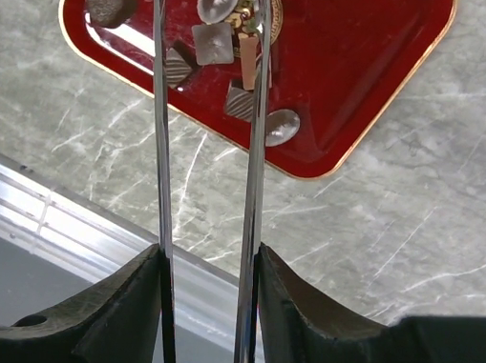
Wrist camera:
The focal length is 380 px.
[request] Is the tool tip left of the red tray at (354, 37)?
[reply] Yes.
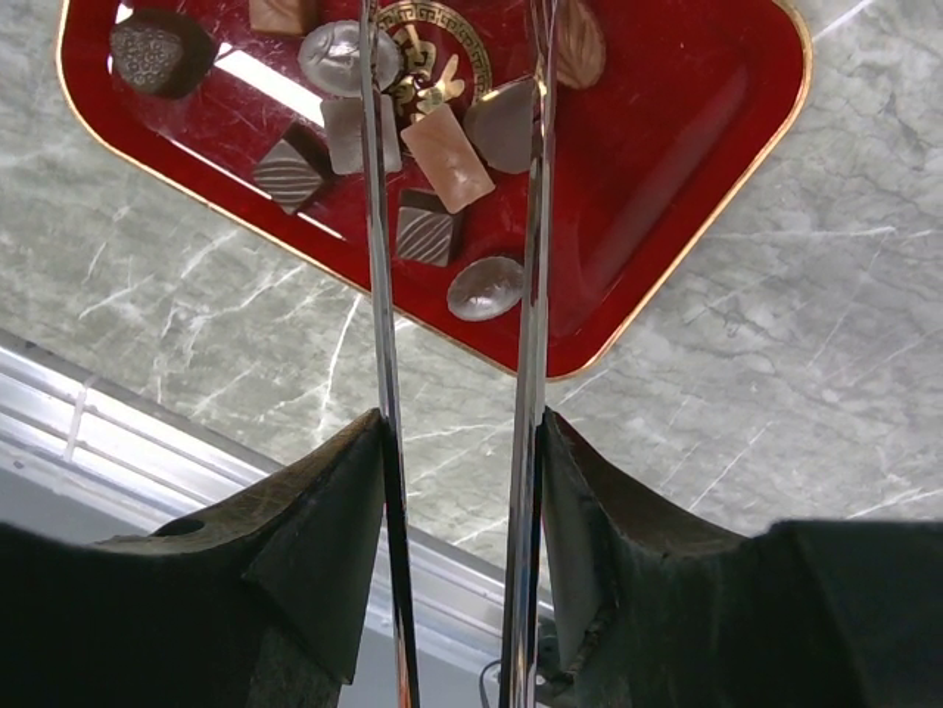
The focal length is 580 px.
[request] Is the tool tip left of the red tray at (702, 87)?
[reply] Yes.
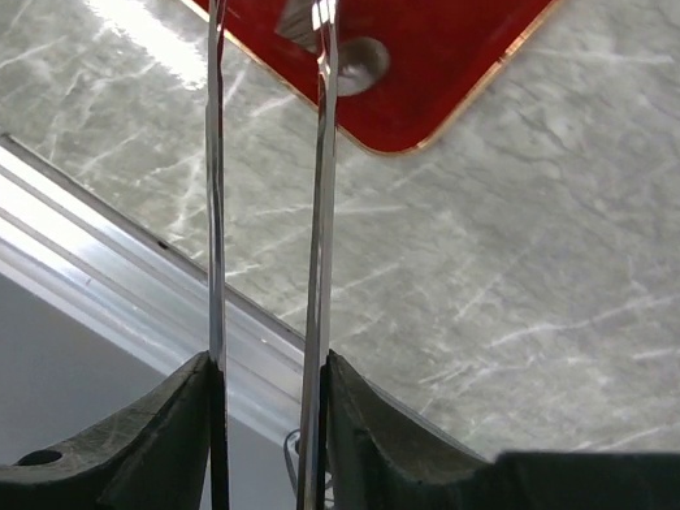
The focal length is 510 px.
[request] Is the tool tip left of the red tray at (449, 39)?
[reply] Yes.
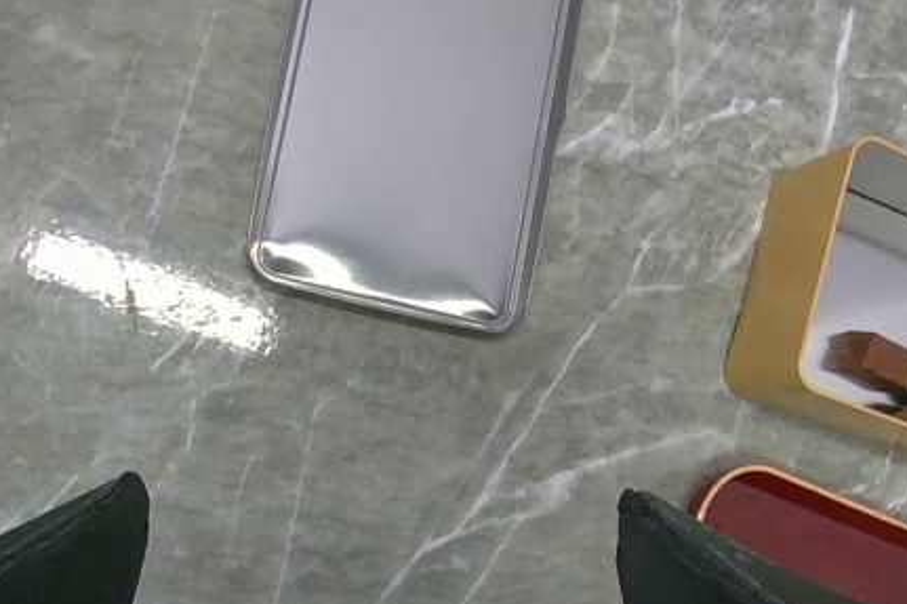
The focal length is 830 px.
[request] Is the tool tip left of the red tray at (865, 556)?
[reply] Yes.
